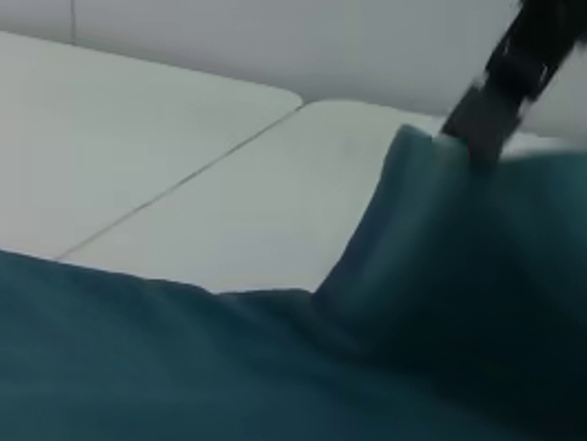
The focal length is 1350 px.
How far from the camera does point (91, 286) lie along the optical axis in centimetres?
59.6

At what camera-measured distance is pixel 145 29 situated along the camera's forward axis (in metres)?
0.94

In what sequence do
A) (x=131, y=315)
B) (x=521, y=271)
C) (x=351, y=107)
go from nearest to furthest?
(x=521, y=271) < (x=131, y=315) < (x=351, y=107)

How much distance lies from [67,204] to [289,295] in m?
0.16

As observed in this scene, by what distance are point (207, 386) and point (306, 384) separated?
0.127 ft

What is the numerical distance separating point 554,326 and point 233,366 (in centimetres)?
12.7

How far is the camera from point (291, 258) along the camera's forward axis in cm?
65.1

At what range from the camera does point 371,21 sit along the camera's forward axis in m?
0.87

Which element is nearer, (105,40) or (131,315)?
(131,315)

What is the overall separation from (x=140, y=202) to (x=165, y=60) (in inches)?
10.31

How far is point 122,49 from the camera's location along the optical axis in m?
0.96

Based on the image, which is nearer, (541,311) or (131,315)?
(541,311)

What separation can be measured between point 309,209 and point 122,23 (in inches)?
12.04

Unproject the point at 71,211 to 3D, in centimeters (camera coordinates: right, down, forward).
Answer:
(-11.3, -0.5, 68.8)

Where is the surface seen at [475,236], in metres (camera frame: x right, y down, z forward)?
(0.067, 0.006, 0.499)

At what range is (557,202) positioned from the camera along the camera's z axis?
0.47 meters

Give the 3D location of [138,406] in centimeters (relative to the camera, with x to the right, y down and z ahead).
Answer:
(-5.8, 6.9, 51.2)

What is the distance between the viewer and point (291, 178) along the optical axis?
0.75 m

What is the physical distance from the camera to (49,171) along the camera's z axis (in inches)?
29.03

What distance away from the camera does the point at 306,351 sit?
555 mm

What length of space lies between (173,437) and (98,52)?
1.698ft

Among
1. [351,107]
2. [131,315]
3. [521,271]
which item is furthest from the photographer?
[351,107]

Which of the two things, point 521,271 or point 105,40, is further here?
point 105,40
